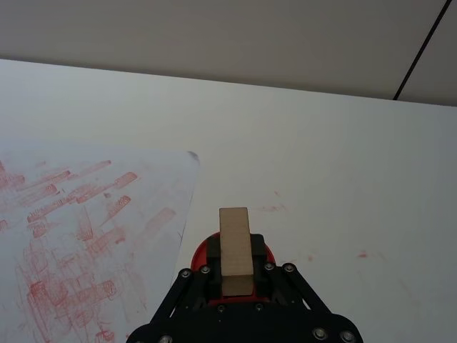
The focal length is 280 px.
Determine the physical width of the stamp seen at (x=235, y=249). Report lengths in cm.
1.7 centimeters wide.

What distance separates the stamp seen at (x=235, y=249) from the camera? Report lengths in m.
Looks like 0.154 meters.

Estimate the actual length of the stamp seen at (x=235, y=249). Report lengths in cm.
I'd put the stamp seen at (x=235, y=249) at 4.8 centimeters.

